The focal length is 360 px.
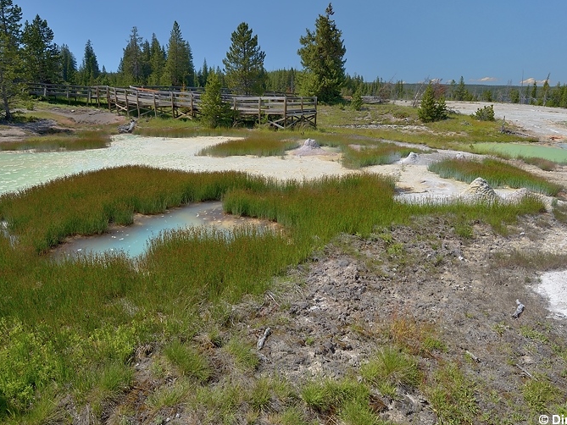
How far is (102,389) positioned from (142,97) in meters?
32.8

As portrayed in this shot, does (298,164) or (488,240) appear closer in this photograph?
(488,240)

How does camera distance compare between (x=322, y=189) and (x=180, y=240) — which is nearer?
(x=180, y=240)

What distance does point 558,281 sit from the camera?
6019 mm

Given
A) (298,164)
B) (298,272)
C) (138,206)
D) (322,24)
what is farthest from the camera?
(322,24)

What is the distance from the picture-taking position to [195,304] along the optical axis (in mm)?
5079

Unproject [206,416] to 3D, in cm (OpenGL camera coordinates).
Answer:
(-72, -190, -344)

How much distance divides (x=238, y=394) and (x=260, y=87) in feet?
149

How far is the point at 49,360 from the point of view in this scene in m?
3.87

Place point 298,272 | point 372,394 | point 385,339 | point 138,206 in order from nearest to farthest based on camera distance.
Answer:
1. point 372,394
2. point 385,339
3. point 298,272
4. point 138,206

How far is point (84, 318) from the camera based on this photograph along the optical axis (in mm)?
4587

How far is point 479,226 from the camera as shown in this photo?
841cm

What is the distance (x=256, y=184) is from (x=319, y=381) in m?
7.93

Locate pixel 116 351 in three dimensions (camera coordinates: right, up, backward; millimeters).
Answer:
(-1847, -1536, -4057)

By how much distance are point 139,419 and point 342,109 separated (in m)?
42.5

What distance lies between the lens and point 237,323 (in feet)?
15.9

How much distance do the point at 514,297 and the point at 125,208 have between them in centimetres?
847

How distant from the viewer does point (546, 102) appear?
250 feet

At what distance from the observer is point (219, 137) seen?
23735mm

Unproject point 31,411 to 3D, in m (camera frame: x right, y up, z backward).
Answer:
(-2.28, -1.80, -3.36)

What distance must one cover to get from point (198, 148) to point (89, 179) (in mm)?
9042

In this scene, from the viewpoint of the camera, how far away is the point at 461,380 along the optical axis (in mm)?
3921
